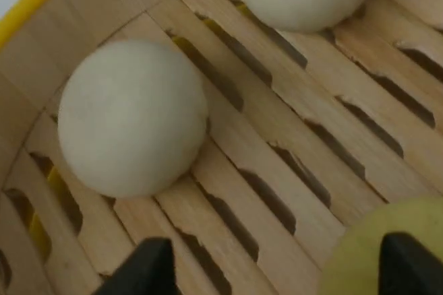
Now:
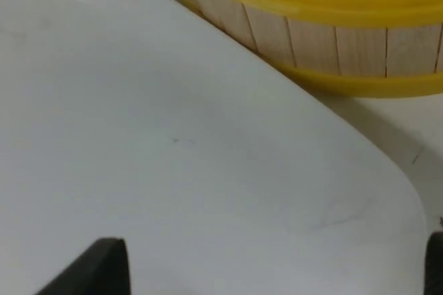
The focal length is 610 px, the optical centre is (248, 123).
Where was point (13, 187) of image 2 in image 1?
out of view
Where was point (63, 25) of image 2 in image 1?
out of view
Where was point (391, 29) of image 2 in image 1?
out of view
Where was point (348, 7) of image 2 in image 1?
out of view
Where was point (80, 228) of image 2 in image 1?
out of view
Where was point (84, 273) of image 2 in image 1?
on the gripper
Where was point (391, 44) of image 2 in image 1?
out of view
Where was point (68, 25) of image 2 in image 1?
out of view
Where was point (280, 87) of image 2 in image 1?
out of view
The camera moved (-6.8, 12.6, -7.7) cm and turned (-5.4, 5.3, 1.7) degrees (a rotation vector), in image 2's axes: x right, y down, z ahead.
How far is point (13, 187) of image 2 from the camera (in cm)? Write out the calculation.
Match in image 1: out of view, so can't triangulate
Depth ≈ 26.6 cm
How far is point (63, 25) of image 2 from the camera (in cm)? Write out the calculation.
Match in image 1: out of view, so can't triangulate
Depth ≈ 29.7 cm
